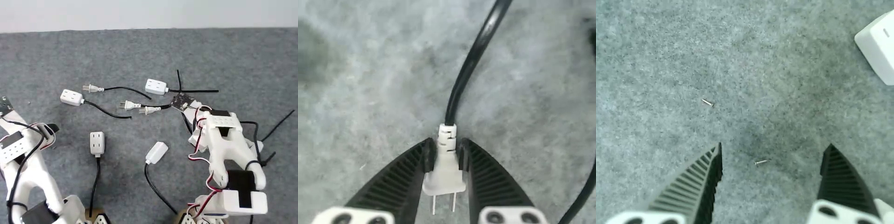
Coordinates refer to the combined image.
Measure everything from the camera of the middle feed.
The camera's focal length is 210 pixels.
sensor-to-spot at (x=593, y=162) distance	14.1 centimetres
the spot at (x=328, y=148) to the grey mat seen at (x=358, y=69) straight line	5.0 centimetres
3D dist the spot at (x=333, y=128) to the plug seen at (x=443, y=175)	6.6 centimetres
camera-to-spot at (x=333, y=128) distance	11.6 centimetres
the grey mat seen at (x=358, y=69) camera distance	10.7 centimetres
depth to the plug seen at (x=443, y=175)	12.2 centimetres
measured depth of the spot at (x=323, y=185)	12.7 centimetres
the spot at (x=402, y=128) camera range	11.9 centimetres
